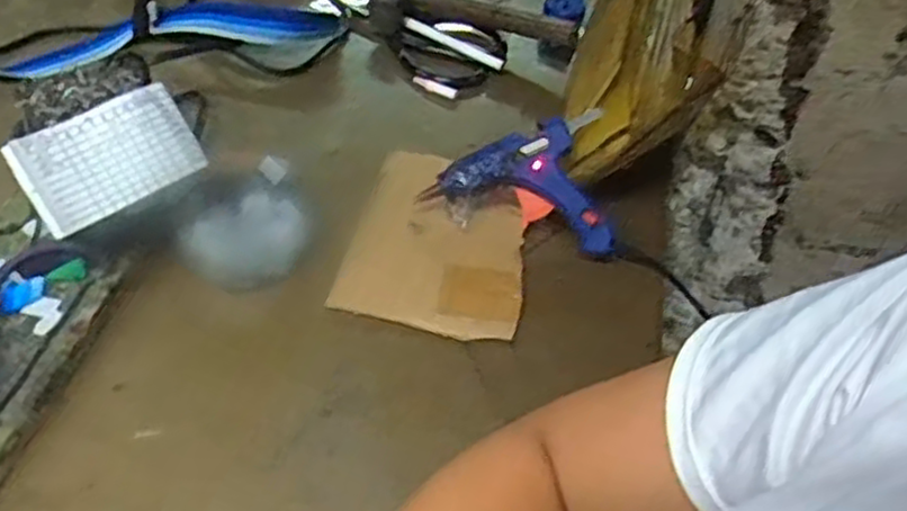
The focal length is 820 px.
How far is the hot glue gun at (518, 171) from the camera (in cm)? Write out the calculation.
Endpoints: (418, 198), (591, 199)
Real span ≈ 12.5 cm
Span in the image = sqrt((591 - 418)^2 + (199 - 198)^2) = 173 px
Depth = focal length * real span / span in the image = 820 * 12.5 / 173 = 59.2 cm
